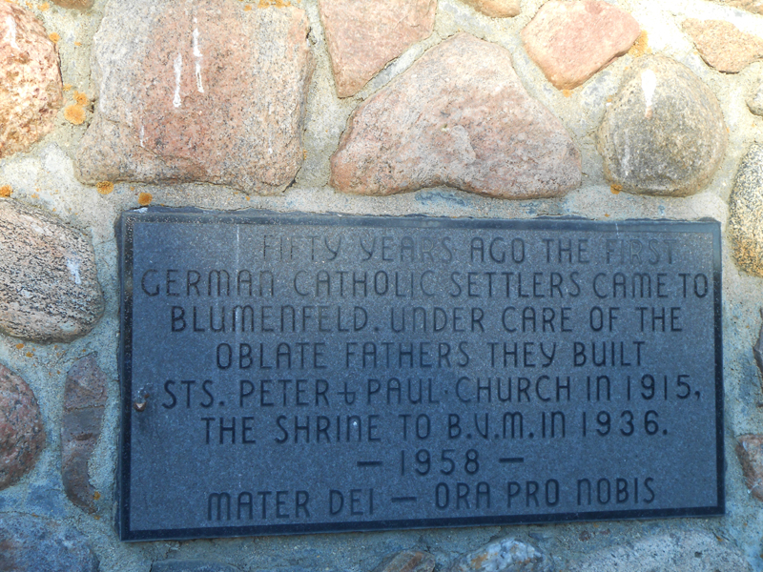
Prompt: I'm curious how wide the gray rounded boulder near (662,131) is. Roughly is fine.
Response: Approx. 13 cm.

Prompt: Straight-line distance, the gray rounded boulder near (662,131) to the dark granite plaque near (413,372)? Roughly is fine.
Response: Approx. 36 cm.

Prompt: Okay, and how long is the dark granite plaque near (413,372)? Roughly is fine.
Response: Approx. 60 cm.

